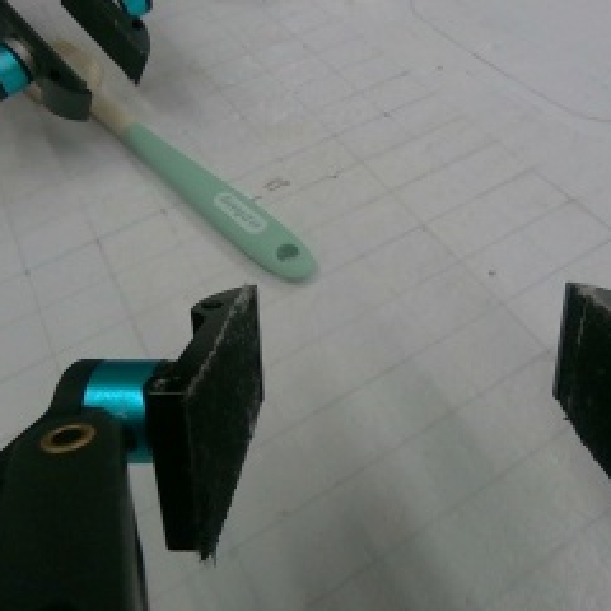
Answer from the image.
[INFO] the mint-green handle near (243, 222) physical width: 0.015 m
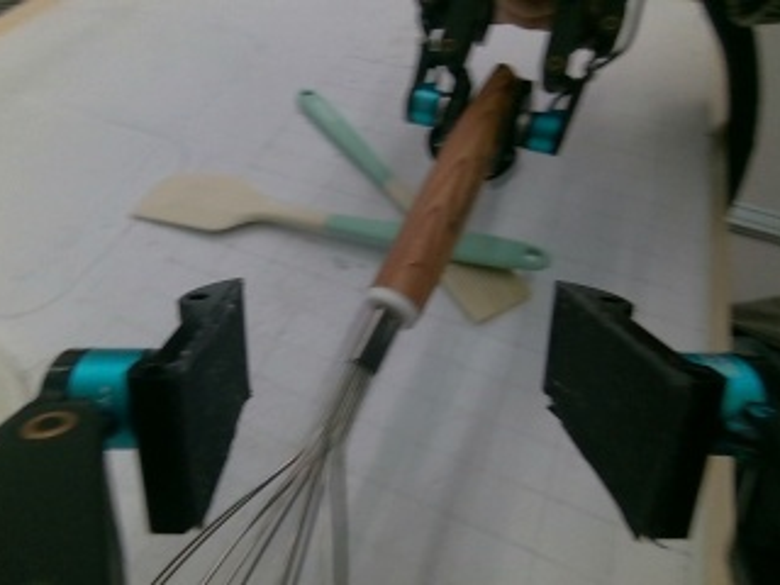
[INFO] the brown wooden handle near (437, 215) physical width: 0.016 m
